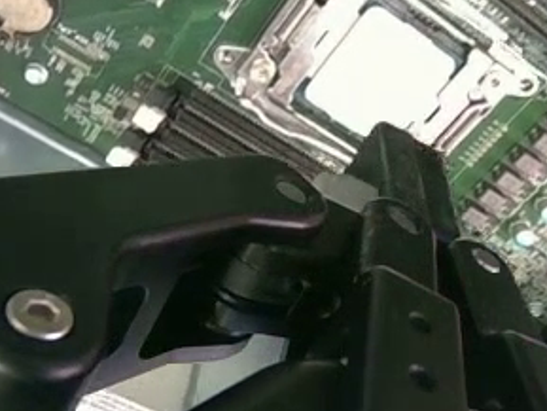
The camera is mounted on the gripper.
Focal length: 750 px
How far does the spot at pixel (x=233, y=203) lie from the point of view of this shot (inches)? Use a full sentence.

The estimated depth of the spot at pixel (x=233, y=203) from the camera is 4.1 in.

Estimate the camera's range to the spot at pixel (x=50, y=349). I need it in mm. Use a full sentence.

The spot at pixel (x=50, y=349) appears at a camera distance of 71 mm.

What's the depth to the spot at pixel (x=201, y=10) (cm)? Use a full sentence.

The estimated depth of the spot at pixel (x=201, y=10) from the camera is 26.6 cm.

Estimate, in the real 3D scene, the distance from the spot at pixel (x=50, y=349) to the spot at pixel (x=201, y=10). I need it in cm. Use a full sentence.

Measured in 3D, the distance from the spot at pixel (x=50, y=349) to the spot at pixel (x=201, y=10) is 21.1 cm.

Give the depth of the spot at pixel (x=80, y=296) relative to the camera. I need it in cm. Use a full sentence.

The spot at pixel (x=80, y=296) has a depth from the camera of 7.8 cm.

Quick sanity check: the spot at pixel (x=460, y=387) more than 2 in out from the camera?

yes

